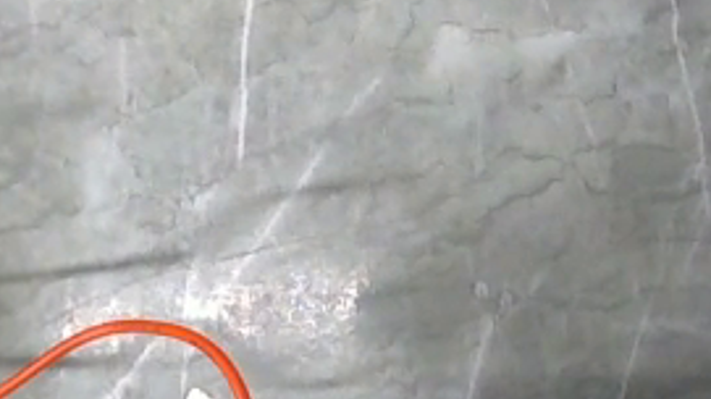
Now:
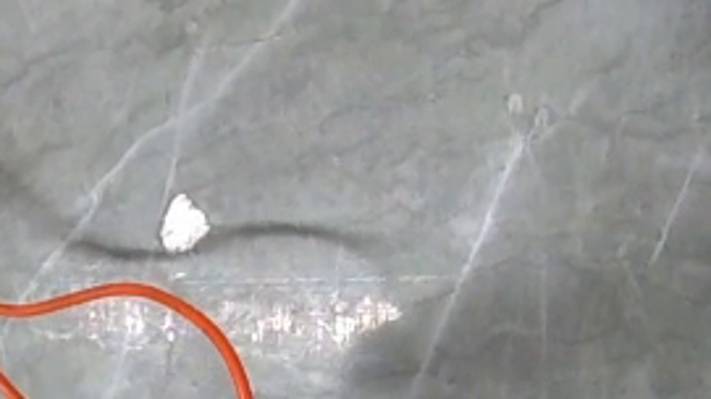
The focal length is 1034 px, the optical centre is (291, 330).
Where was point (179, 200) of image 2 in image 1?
[195, 393]
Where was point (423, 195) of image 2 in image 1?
[412, 371]
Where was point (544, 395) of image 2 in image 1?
out of view
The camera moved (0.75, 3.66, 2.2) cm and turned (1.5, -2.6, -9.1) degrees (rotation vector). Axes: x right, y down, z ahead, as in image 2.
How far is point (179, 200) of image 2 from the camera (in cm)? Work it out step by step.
Same point in image 1: (195, 393)
Lens distortion: small
With the camera's turn undone = (195, 393) rotated by (-1.5, 2.6, 9.1) degrees = (231, 408)
Shift in y = 408 - 200 = 208 px
Pixels from centre = 408 - 330 = 78 px
Depth = (focal length * move down - pixels from centre * move ahead) / shift = (1034 * 3.66 - 78 * 2.2) / 208 = (3784.44 - 171.6) / 208 = 3612.84 / 208 = 17.4 cm
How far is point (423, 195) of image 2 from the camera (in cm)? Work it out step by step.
Same point in image 1: (412, 371)
Lens distortion: small
With the camera's turn undone = (412, 371) rotated by (-1.5, 2.6, 9.1) degrees = (450, 421)
Shift in y = 421 - 195 = 226 px
Pixels from centre = 421 - 330 = 91 px
Depth = (focal length * move down - pixels from centre * move ahead) / shift = (1034 * 3.66 - 91 * 2.2) / 226 = (3784.44 - 200.2) / 226 = 3584.24 / 226 = 15.9 cm
